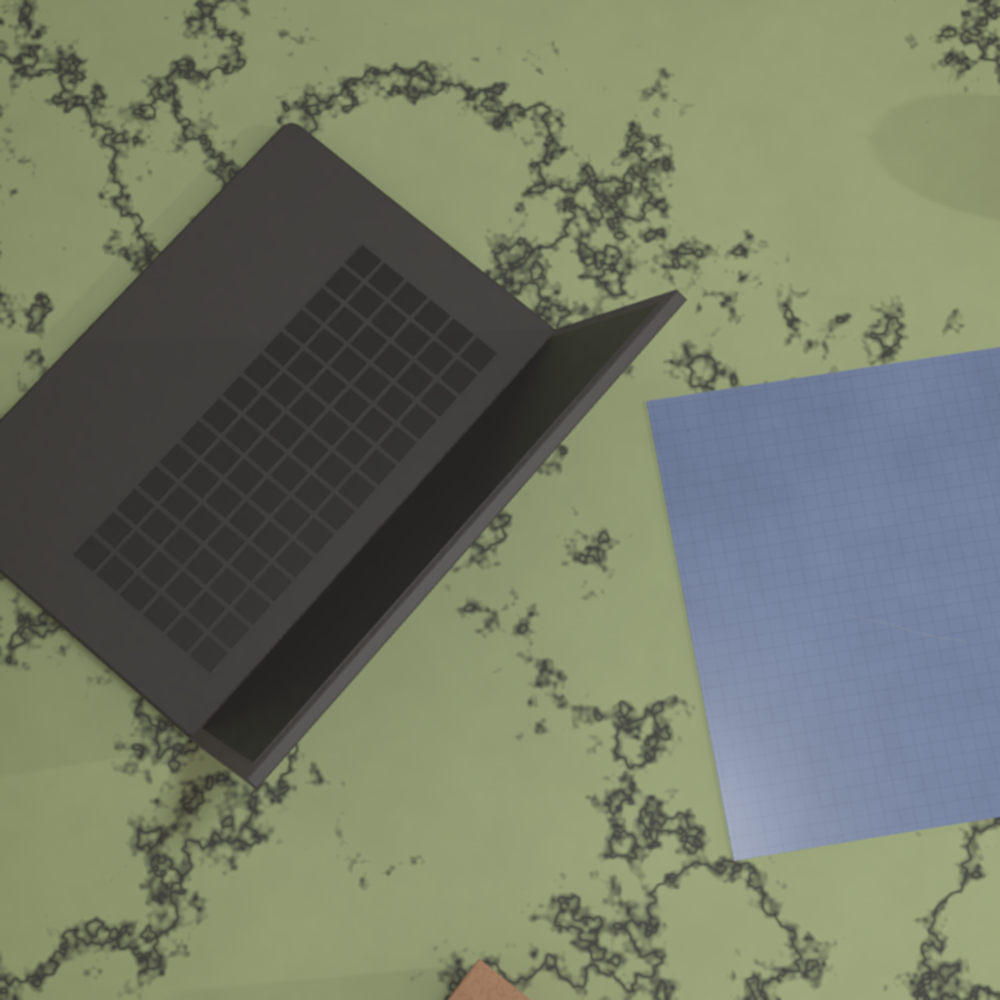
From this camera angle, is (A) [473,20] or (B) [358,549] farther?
(A) [473,20]

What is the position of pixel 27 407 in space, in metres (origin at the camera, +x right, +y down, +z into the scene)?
(-0.290, -0.057, 1.221)

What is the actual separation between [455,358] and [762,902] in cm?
37.6

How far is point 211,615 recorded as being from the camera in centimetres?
118.7

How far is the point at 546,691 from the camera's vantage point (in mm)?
1189

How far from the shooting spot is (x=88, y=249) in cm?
126.1

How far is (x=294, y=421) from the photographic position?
1.219 m

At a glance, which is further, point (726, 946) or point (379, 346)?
point (379, 346)

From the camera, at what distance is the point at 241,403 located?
122.1 centimetres

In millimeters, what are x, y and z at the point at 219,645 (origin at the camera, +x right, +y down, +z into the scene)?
(-167, 86, 1182)

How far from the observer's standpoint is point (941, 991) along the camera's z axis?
3.756 ft

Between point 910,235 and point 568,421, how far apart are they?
358 mm

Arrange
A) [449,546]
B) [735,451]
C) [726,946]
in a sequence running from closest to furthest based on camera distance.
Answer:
[449,546], [726,946], [735,451]

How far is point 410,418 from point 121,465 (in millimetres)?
178

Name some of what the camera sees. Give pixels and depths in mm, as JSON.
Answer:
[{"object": "laptop", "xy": [285, 446], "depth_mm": 1214}]

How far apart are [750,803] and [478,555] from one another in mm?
220

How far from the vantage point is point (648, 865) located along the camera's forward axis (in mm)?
1163

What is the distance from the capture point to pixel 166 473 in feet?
3.971
